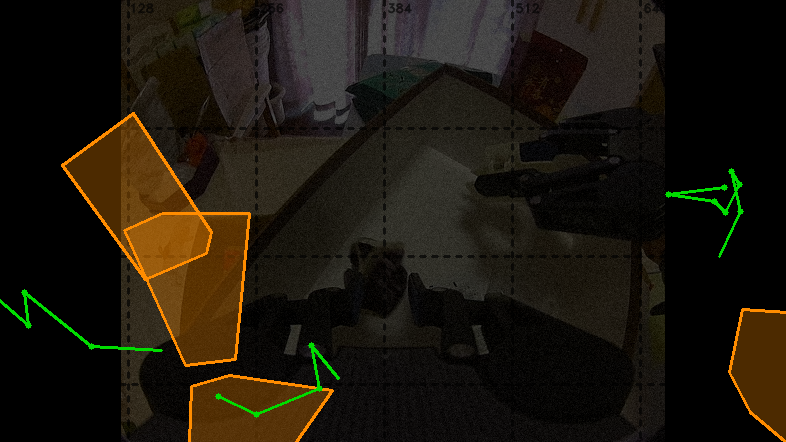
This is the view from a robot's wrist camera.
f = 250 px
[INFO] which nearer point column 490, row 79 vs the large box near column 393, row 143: large box near column 393, row 143
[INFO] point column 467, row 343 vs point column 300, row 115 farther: point column 300, row 115
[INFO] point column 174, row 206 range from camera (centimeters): 52.7
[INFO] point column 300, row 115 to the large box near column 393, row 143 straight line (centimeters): 148.8
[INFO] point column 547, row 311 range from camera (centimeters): 19.7
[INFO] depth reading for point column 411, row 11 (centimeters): 96.3
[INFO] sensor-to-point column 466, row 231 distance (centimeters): 25.7
